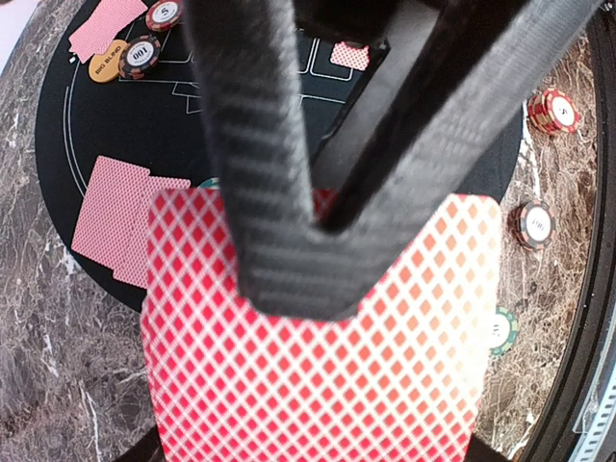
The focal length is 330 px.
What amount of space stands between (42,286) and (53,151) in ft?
0.43

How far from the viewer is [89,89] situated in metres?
0.26

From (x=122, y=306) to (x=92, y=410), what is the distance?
0.12 m

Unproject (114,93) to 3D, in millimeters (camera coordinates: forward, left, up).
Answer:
(256, 173, 129)

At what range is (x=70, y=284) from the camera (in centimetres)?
25.0

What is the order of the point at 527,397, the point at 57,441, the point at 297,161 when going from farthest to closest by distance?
the point at 57,441 → the point at 527,397 → the point at 297,161

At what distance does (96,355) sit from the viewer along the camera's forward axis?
24.5 cm

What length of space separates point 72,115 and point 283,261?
329mm

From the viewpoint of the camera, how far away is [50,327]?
0.817 ft

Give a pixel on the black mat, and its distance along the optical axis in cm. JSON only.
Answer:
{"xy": [88, 144], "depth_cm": 25.4}

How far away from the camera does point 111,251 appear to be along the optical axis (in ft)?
0.80

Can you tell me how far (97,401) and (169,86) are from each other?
0.30 meters

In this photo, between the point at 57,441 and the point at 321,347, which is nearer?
the point at 321,347

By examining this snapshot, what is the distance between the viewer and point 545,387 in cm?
22.1

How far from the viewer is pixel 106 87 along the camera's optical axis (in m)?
0.26

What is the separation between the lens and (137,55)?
0.24m

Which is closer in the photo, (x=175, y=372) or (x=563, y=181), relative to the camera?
(x=175, y=372)

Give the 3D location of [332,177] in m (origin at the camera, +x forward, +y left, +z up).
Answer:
(0.083, -0.008, 0.014)
